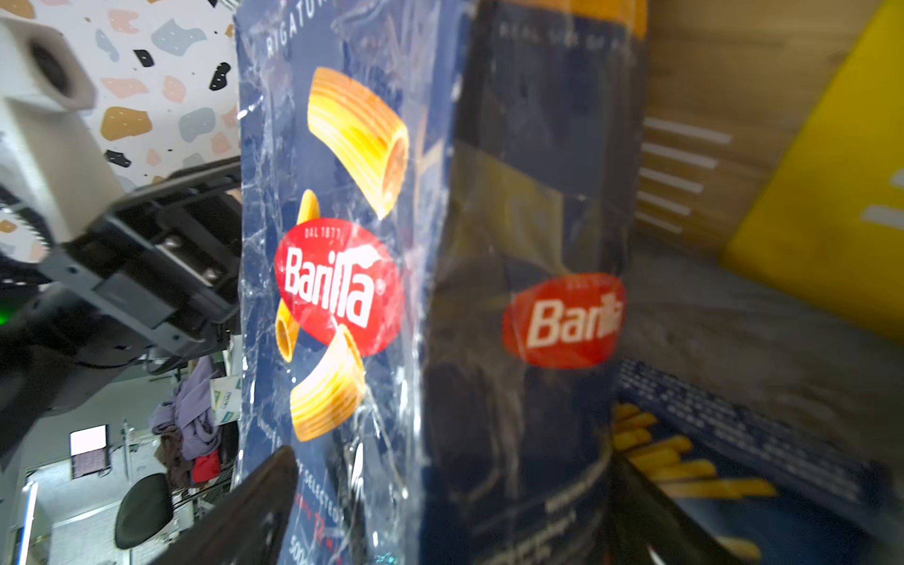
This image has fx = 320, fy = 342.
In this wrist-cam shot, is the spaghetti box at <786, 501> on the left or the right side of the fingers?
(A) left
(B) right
B

